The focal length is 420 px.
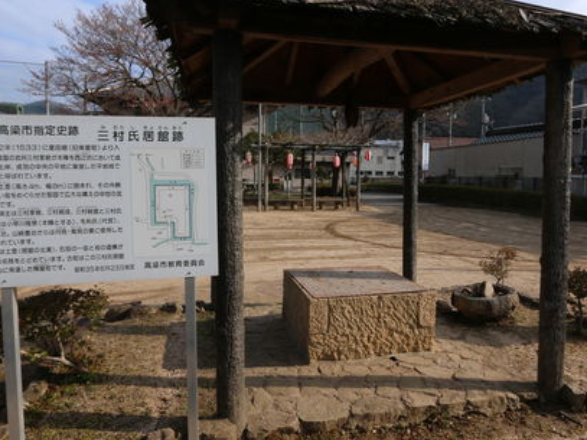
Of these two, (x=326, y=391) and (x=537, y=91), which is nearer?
(x=326, y=391)

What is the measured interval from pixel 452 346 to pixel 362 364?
45.3 inches

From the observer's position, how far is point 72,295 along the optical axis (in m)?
4.10

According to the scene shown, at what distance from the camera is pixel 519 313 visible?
5.95 metres

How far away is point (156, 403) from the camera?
12.4ft

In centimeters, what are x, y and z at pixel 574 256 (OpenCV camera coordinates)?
(700, 87, 1038)

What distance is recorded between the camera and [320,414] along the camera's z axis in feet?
11.5

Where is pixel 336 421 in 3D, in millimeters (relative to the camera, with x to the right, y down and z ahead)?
(347, 1568, 3450)

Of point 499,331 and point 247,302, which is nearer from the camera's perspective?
point 499,331

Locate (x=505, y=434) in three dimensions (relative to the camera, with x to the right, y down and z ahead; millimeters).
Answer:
(1681, 1683, 3432)

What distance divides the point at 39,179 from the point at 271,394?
2.54 m

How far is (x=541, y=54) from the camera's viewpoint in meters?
3.50

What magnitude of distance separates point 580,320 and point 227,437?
4.52 metres

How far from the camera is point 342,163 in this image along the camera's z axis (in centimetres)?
2247

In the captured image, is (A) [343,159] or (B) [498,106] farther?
(B) [498,106]

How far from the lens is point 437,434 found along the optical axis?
3.44 m

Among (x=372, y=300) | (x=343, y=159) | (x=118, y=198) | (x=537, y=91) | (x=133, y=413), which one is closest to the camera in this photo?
(x=118, y=198)

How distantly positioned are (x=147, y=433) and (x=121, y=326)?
2.53 m

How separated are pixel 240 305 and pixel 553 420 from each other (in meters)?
2.79

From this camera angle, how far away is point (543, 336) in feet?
12.7

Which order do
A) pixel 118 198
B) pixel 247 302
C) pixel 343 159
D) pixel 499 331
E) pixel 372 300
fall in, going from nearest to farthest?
pixel 118 198
pixel 372 300
pixel 499 331
pixel 247 302
pixel 343 159

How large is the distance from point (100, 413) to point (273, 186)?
29646mm

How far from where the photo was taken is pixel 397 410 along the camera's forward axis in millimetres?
3550
